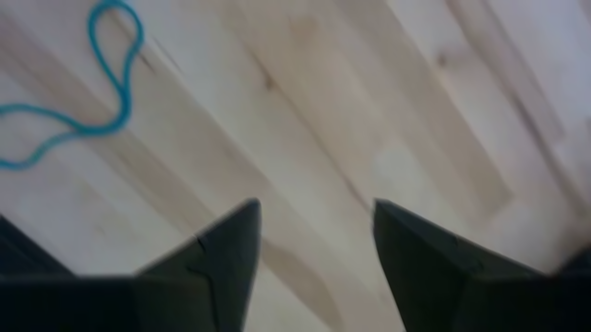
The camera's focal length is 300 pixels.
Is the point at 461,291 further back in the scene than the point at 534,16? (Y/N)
N
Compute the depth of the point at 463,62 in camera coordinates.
20.5 cm
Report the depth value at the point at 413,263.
7.9 cm
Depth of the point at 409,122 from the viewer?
20.9 cm
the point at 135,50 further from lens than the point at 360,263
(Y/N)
N
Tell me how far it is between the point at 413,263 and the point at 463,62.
18.1 cm
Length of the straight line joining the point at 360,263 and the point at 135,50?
21.0 cm
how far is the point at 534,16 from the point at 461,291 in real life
23.4 cm
